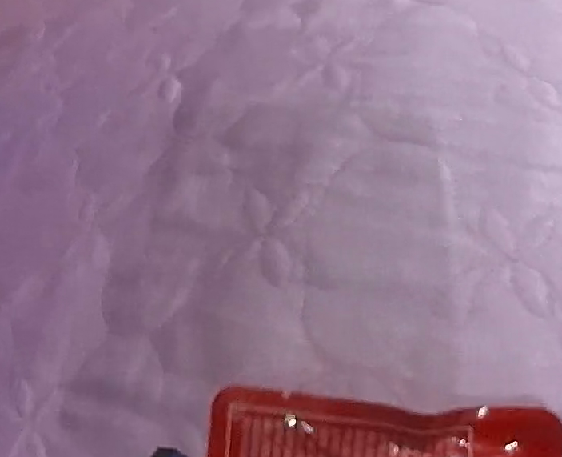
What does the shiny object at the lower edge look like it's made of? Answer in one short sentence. It seems to be made of glossy plastic.
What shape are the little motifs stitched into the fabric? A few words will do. Flowers with rounded petals
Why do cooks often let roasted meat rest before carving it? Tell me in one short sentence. Resting helps the meat hold on to its juices when it is cut.
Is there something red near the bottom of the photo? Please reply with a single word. Yes
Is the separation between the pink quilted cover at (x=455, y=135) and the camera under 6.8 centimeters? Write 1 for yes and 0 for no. 0
